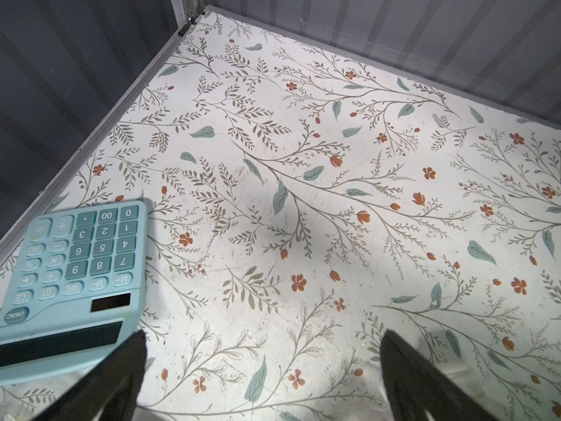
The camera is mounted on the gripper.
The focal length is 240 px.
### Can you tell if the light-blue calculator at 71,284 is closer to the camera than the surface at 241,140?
yes

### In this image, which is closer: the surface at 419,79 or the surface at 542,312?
the surface at 542,312

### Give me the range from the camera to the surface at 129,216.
0.233 m

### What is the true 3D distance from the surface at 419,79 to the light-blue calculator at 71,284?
0.498 m

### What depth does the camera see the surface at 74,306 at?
0.191 m

